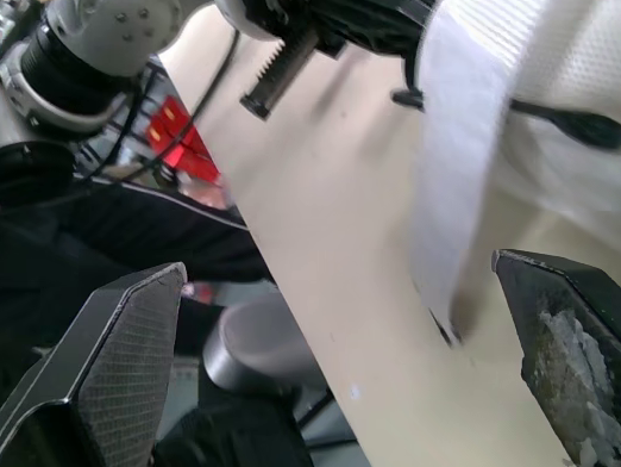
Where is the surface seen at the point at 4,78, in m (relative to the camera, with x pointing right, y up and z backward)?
(-0.180, 0.091, -0.270)

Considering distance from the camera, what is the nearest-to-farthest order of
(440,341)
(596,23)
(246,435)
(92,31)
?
(596,23), (440,341), (92,31), (246,435)

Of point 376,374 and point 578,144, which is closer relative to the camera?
point 578,144

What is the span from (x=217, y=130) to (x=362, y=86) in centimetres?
13.2

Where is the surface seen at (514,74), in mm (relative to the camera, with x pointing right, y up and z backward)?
(42, 32, -94)

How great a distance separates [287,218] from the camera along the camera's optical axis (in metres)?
0.249

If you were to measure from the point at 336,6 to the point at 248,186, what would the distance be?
13.2 centimetres

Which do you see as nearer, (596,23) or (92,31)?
(596,23)

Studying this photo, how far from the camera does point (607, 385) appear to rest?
66mm

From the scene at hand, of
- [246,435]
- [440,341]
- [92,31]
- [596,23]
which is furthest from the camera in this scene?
[246,435]

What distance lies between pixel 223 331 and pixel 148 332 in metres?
0.326

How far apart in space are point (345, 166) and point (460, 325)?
102 millimetres

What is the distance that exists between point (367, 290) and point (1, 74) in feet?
0.815

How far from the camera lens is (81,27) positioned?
0.227 m

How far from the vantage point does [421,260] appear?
164 millimetres

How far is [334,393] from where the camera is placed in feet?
0.626

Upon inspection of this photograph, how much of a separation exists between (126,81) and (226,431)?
239 mm

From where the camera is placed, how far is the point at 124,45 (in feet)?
0.780

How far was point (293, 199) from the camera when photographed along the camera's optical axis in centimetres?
25.0

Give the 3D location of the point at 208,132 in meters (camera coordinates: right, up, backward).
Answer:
(-0.073, 0.072, -0.334)

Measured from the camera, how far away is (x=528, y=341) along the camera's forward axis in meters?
0.090

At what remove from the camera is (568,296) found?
0.247ft

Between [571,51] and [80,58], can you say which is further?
[80,58]
